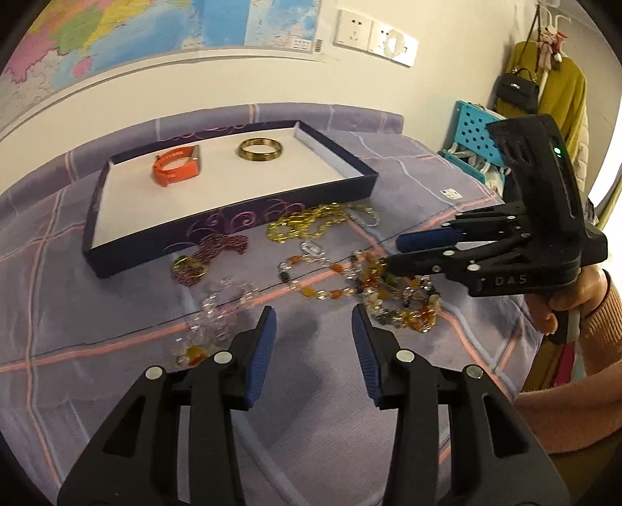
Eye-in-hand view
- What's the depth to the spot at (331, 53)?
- The depth is 14.0 inches.
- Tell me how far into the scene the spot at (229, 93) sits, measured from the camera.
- I'd say 12.9 inches.
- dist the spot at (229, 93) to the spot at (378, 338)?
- Around 16.6 inches.
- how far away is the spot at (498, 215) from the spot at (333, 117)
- My estimate is 15.7 inches.
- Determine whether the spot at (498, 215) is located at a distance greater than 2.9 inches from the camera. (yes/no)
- Yes
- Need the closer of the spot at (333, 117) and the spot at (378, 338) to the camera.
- Looks like the spot at (378, 338).
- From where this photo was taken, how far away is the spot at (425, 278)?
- Roughly 7.4 inches.
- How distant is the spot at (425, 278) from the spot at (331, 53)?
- Best guess: 17.9 inches.
